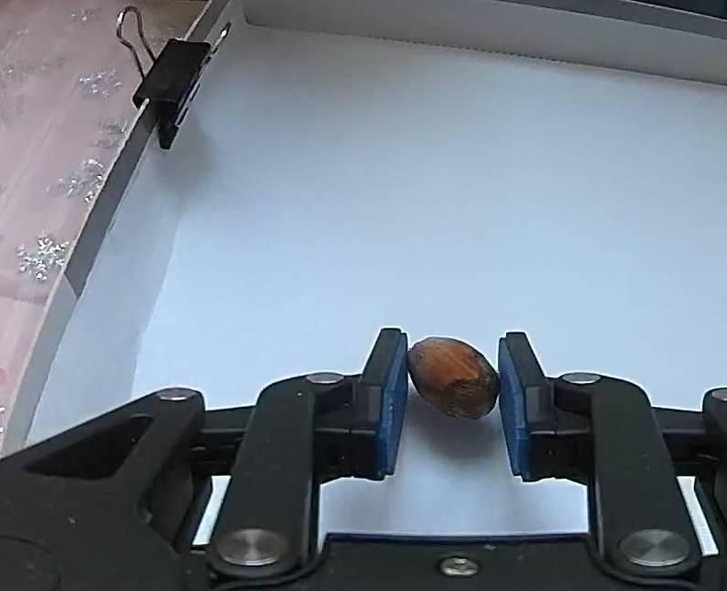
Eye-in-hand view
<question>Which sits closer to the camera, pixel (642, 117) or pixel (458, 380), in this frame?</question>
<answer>pixel (458, 380)</answer>
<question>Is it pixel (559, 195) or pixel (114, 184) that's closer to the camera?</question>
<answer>pixel (114, 184)</answer>
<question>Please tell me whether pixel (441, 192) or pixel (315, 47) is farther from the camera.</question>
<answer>pixel (315, 47)</answer>
